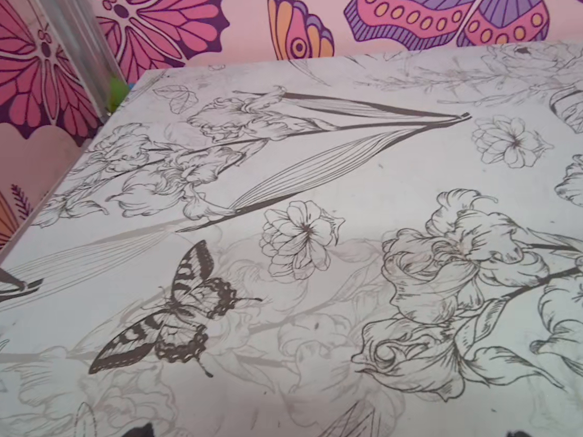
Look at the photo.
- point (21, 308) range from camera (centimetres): 22.7
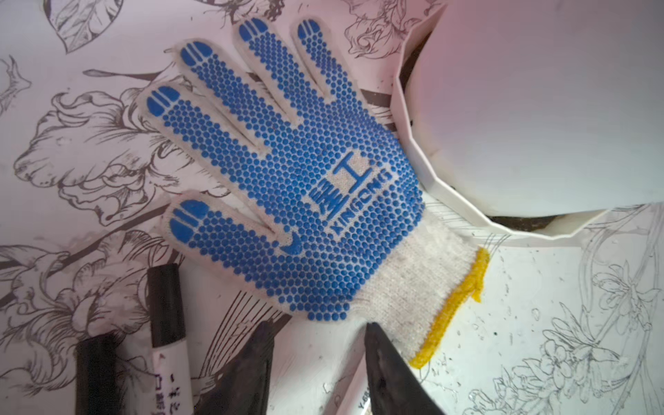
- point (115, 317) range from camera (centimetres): 11.6
